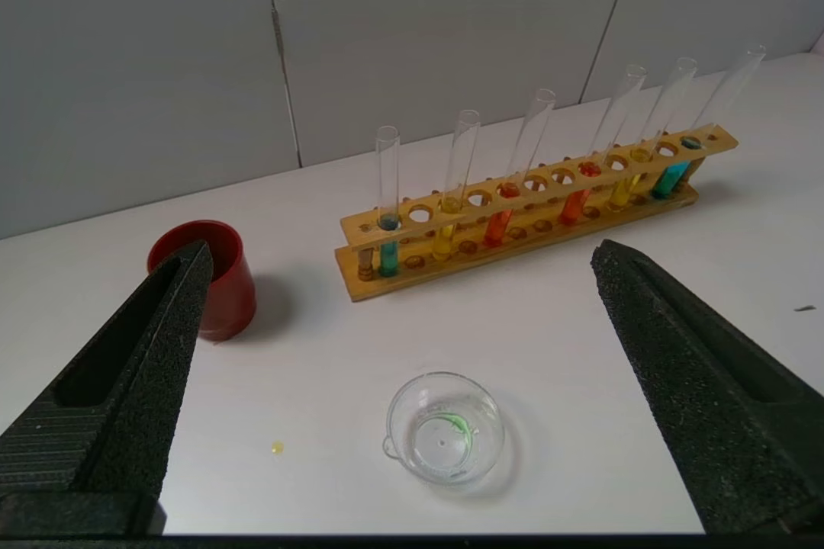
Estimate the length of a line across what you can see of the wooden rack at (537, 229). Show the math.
Actual span ≈ 41.8 cm
Edge pixels: (338, 262), (736, 146)
Span in pixels = √((736 - 338)² + (262 - 146)²) = 415 px
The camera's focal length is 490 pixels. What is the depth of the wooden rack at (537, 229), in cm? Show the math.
Distance = focal length × actual span / span in pixels = 490 × 41.8 / 415 = 49.4 cm
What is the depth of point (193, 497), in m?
0.38
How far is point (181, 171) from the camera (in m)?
0.58
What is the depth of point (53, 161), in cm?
51.7
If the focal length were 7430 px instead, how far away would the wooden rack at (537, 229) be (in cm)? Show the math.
Distance = focal length × actual span / span in pixels = 7430 × 41.8 / 415 = 748.4 cm
